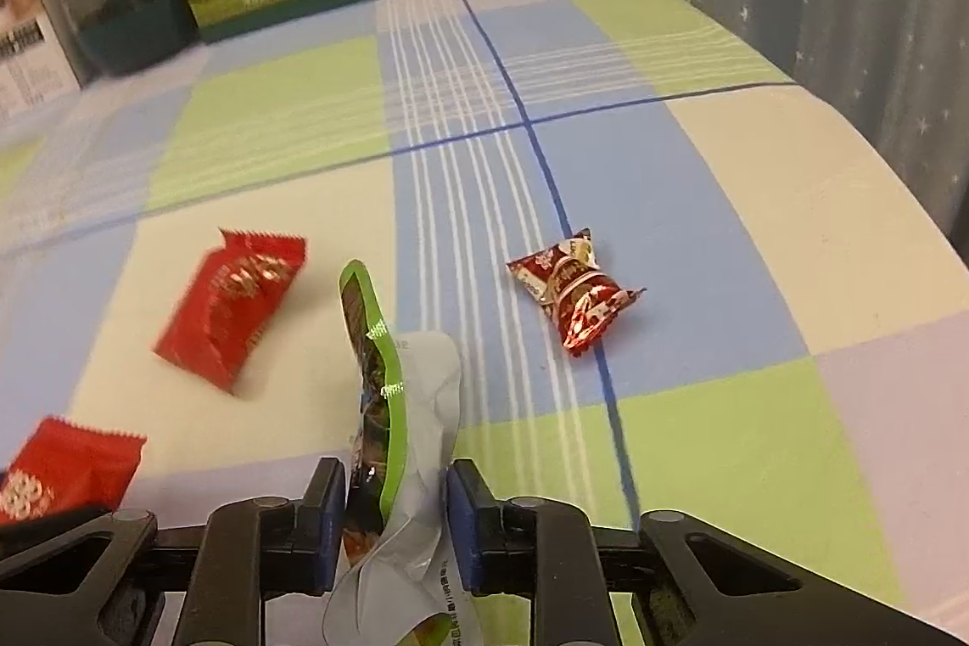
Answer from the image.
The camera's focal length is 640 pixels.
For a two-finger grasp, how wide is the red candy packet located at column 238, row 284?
about 3.4 centimeters

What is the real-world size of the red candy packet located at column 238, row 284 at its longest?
about 6.3 centimeters

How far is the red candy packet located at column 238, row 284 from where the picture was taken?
about 23.9 centimeters

